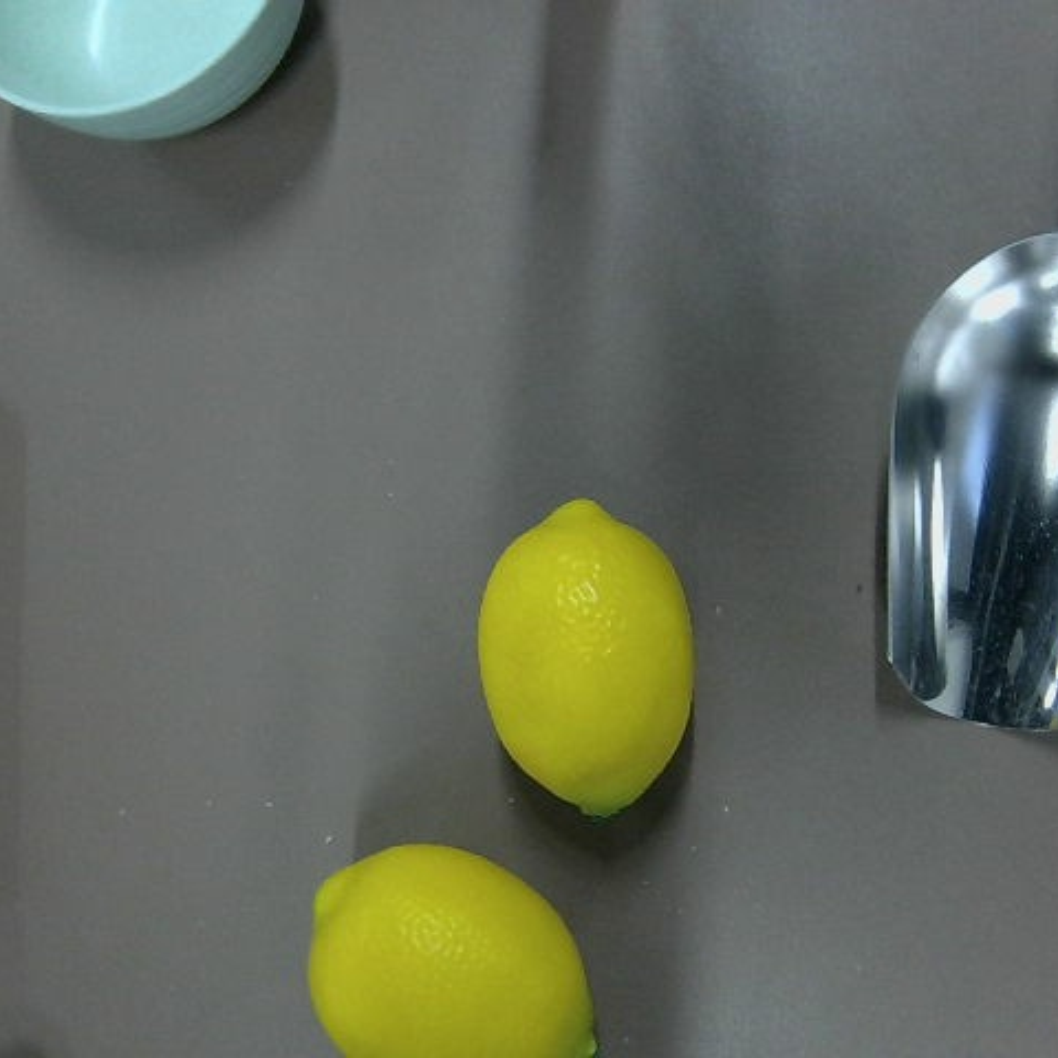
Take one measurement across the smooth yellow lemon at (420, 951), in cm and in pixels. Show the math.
Real span ≈ 7.6 cm
Edges: (311, 951), (576, 951)
Span in the image = 576 - 311 = 265 px
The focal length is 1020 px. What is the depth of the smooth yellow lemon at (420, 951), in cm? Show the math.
Depth = focal length × real span / span in the image = 1020 × 7.6 / 265 = 29.3 cm
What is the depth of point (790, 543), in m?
0.337
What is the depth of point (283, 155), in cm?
38.5
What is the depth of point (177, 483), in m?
0.374
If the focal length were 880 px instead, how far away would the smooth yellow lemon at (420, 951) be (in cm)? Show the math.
Depth = focal length × real span / span in the image = 880 × 7.6 / 265 = 25.2 cm
